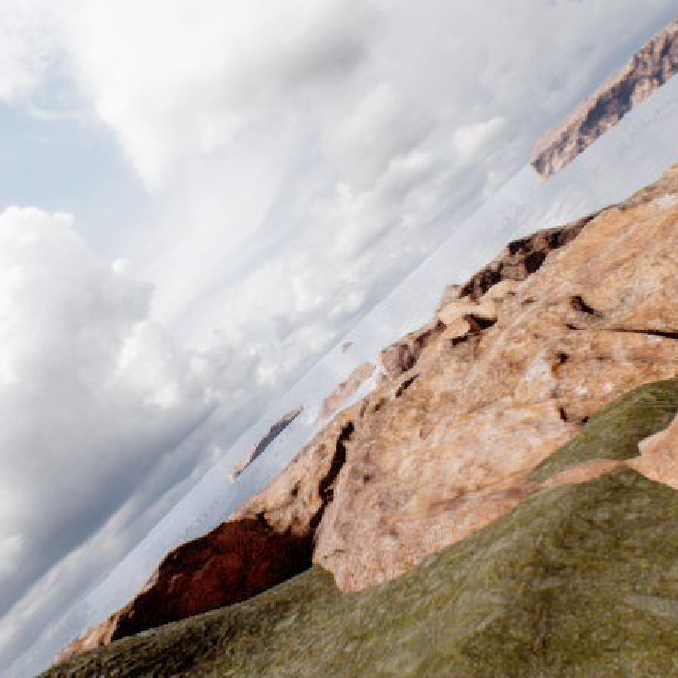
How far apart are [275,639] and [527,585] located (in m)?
16.8

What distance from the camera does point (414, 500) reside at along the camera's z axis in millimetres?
28974

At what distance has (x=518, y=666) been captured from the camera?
11501 mm

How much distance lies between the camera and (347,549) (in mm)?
31037

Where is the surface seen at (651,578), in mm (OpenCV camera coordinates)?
(7043, 5372, 12112)

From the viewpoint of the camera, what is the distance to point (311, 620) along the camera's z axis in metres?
25.8

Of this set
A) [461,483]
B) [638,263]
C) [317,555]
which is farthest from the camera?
[317,555]

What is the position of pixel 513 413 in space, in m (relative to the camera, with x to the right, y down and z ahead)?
(10.08, 4.21, 29.56)

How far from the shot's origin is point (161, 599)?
1546 inches

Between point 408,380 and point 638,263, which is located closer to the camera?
point 638,263

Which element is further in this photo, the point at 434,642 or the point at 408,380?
the point at 408,380

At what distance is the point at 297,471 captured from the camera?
70.7 metres

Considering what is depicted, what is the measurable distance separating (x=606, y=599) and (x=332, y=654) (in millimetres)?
11145

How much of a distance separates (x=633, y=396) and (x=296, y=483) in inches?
1970

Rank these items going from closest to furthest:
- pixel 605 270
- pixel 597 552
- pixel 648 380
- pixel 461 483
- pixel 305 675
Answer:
1. pixel 597 552
2. pixel 305 675
3. pixel 648 380
4. pixel 461 483
5. pixel 605 270

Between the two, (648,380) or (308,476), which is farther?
(308,476)

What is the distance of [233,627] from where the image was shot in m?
28.5

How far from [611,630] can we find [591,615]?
2.36 ft

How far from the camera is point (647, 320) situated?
94.8 feet

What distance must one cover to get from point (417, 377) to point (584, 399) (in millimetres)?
30445

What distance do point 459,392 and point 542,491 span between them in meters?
24.5

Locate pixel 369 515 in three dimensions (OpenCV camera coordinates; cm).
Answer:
(183, 1132, 3270)

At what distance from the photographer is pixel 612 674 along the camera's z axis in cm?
1015
